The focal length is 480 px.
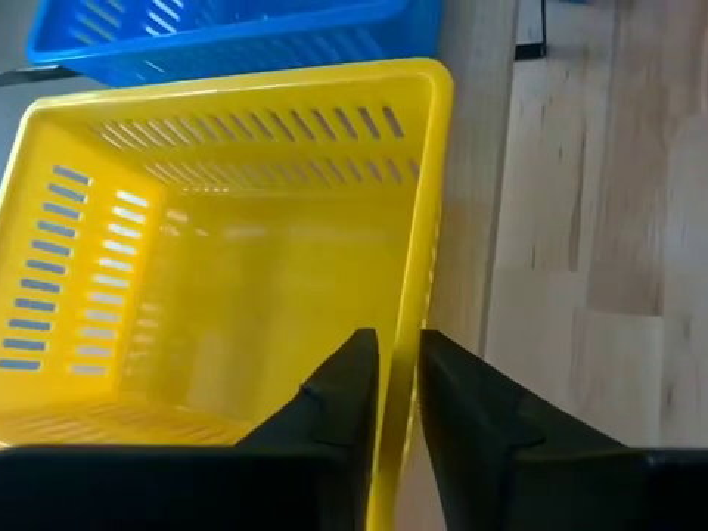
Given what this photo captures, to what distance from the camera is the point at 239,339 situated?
0.18 metres

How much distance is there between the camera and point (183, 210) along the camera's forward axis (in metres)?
0.21

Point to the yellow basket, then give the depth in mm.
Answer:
[210,251], 197 mm

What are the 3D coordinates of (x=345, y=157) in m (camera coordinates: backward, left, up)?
(-0.153, 0.003, 0.035)

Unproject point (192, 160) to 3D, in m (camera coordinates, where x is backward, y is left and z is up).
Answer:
(-0.178, 0.060, 0.039)

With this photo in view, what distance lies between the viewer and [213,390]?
0.603 feet

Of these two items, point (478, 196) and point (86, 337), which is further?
point (86, 337)

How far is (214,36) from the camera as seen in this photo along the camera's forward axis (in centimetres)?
14.7

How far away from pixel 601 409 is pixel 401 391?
0.21 meters

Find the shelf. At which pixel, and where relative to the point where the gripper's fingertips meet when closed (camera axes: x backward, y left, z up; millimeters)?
(471, 176), offset (-51, -27, 50)

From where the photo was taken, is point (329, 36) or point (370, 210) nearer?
point (329, 36)

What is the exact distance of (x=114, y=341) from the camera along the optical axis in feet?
0.65

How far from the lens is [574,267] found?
27.8 cm

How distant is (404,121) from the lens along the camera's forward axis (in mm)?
127

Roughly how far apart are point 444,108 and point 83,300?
0.16 m

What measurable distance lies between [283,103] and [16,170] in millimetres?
103

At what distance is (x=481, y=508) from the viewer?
6.8 centimetres

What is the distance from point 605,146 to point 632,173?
2.3cm

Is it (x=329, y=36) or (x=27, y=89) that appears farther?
(x=27, y=89)
